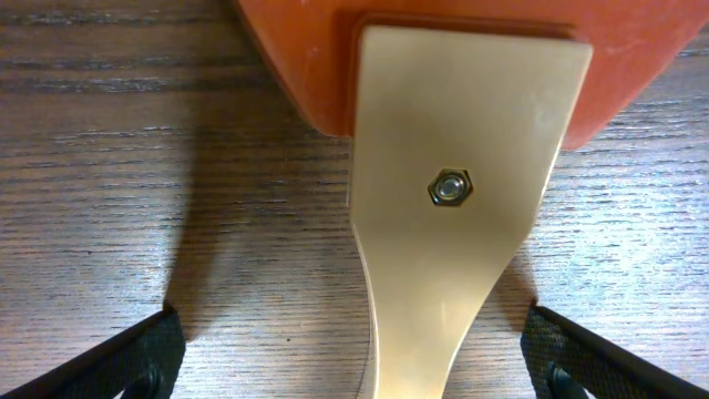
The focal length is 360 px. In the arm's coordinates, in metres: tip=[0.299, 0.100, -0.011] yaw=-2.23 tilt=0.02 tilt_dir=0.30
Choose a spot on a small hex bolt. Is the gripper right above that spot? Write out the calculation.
Small hex bolt: pixel (451, 186)
Where the gripper would land: (352, 321)
Offset right in the picture ~ 0.017 m
Offset up in the picture ~ 0.047 m
Picture right, in the arm's axes = (cos(yaw), sin(yaw)) = (cos(-2.23), sin(-2.23)) = (-0.612, -0.790)
Picture up, in the arm's axes = (-sin(yaw), cos(yaw)) = (0.790, -0.612)
Move = offset right * picture right + offset up * picture up = 0.017 * (-0.612, -0.790) + 0.047 * (0.790, -0.612) = (0.027, -0.042) m
Goal = tip + move = (0.299, 0.100) + (0.027, -0.042) = (0.326, 0.058) m
Distance to move = sqrt(0.027**2 + (-0.042)**2) = 0.050 m
Lined up (within 0.02 m)? 0.050 >= 0.02, so no
